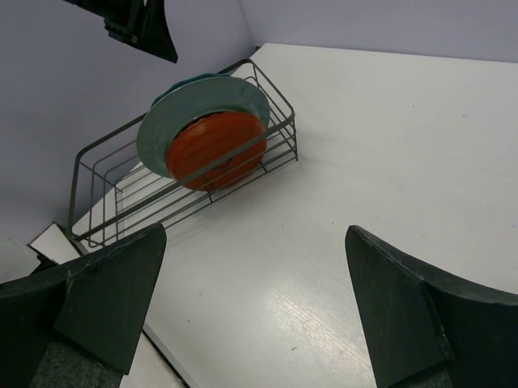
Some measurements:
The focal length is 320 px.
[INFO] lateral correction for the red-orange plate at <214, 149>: left
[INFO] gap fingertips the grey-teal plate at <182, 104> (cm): 32.8
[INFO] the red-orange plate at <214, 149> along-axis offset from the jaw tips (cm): 26.8
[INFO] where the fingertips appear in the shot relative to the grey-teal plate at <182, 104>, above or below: below
